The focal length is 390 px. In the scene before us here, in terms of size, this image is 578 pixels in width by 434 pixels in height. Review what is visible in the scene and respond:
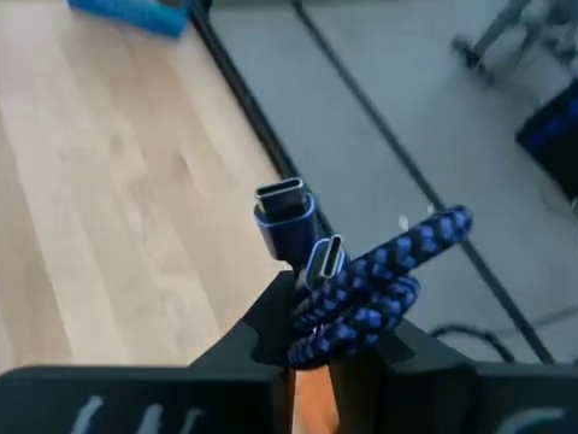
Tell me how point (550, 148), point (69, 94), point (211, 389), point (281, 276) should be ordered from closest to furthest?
point (211, 389), point (281, 276), point (69, 94), point (550, 148)

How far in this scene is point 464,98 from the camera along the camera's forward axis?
2.067m

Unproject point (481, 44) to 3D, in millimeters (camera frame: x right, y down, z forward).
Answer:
(1044, -942, 2181)

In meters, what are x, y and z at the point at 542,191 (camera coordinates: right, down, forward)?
(1.198, -0.122, 1.913)

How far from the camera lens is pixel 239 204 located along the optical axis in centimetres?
48.4

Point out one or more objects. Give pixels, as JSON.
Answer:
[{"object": "purple-blue braided cable", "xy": [383, 276]}]

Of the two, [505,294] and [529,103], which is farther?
[529,103]

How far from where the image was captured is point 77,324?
1.210ft

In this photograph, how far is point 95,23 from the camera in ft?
1.827

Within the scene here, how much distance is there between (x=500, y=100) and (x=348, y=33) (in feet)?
2.941

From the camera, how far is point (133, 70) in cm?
53.5

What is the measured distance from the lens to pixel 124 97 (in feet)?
1.673

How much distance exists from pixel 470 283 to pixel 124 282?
57.47 inches

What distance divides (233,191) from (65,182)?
19.5 cm

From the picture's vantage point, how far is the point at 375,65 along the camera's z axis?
197.7cm

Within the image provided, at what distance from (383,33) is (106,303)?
2.153 m

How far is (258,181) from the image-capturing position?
50.8 centimetres

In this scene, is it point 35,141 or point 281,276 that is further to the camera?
point 35,141
